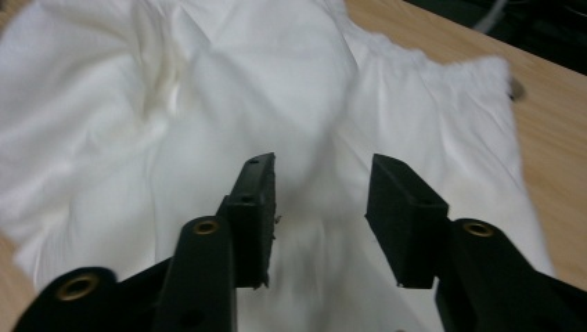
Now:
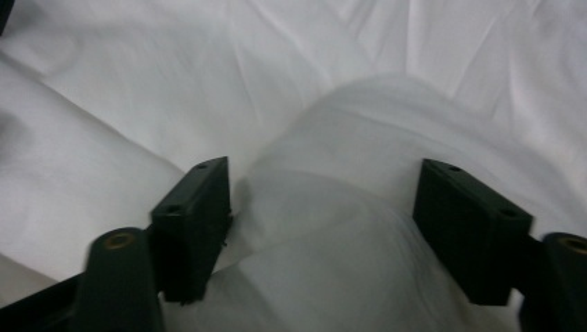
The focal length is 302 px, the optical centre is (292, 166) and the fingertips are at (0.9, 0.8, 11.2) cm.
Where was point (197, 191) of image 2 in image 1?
[261, 183]
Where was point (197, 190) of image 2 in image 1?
[260, 182]
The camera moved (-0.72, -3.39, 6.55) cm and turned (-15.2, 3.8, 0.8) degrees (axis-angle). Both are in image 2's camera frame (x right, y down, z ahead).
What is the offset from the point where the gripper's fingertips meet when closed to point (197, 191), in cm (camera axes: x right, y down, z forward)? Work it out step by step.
Match in image 1: (261, 183)
Lens distortion: small
Corrected for the turn = (261, 183) rotated by (15.2, -3.8, -0.8) degrees = (239, 102)
Shift in y = 102 - 191 = -89 px
Pixels from centre = 102 - 166 = -64 px
Depth = (focal length * move down - pixels from centre * move ahead) / shift = (302 * (-3.39) - (-64) * 6.55) / (-89) = (-1023.78 - (-419.2)) / (-89) = -604.58 / (-89) = 6.8 cm
Right of the camera = (x - centre x) * depth / focal length = (197 - 292) * 6.8 / 302 = -2.1 cm
Down from the camera = (y - centre y) * depth / focal length = (191 - 166) * 6.8 / 302 = 0.6 cm
Offset = (right, down, depth) - fingertips = (-2.1, 0.6, 6.8) - (0.9, 0.8, 11.2) = (-3.0, -0.2, -4.4) cm
Between the fingers? maybe
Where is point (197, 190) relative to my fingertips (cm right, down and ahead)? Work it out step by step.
Match in image 1: (260, 182)
Lens distortion: small
Corrected for the turn = (260, 182) rotated by (15.2, -3.8, -0.8) degrees = (238, 101)
Shift in y = 101 - 190 = -89 px
Pixels from centre = 101 - 166 = -65 px
Depth = (focal length * move down - pixels from centre * move ahead) / shift = (302 * (-3.39) - (-65) * 6.55) / (-89) = (-1023.78 - (-425.75)) / (-89) = -598.03 / (-89) = 6.7 cm
Right of the camera = (x - centre x) * depth / focal length = (197 - 292) * 6.7 / 302 = -2.1 cm
Down from the camera = (y - centre y) * depth / focal length = (190 - 166) * 6.7 / 302 = 0.5 cm
Offset = (right, down, depth) - fingertips = (-2.1, 0.5, 6.7) - (0.9, 0.8, 11.2) = (-3.0, -0.3, -4.5) cm
Between the fingers? maybe
